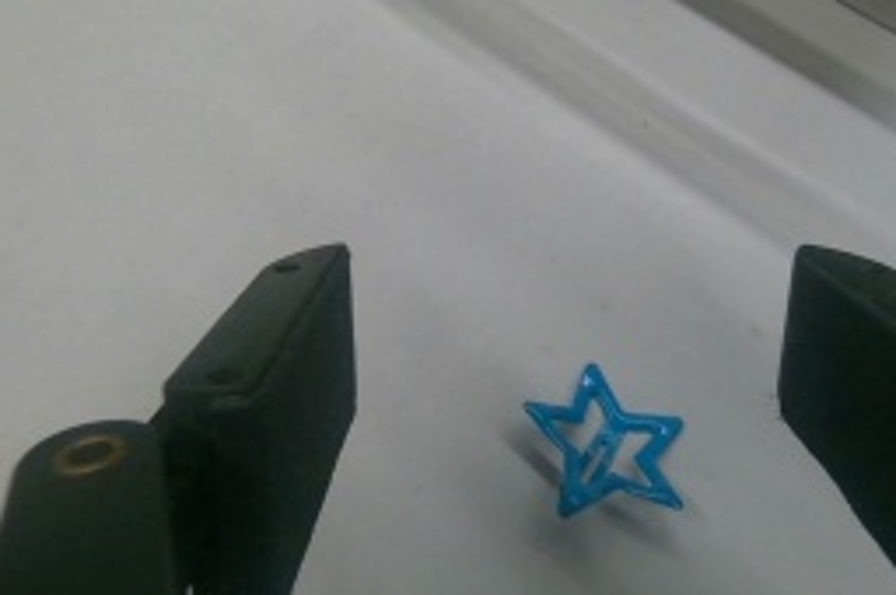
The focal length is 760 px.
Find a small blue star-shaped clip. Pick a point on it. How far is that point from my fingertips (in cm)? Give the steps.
Where the fingertips would meet: pixel (545, 292), depth ≈ 11.2 cm
Small blue star-shaped clip: pixel (603, 442), depth ≈ 13.8 cm
Forward = object depth − fingertip depth = 13.8 − 11.2 = 2.6 cm
Right of the fingertips ≈ 1.3 cm
Down from the fingertips ≈ 2.9 cm
Total distance = √(forward² + right² + down²) = √(2.6² + 1.3² + 2.9²) = 4.1 cm
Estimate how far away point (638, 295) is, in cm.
15.2
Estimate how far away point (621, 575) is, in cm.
13.0
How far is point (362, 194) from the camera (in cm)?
15.9
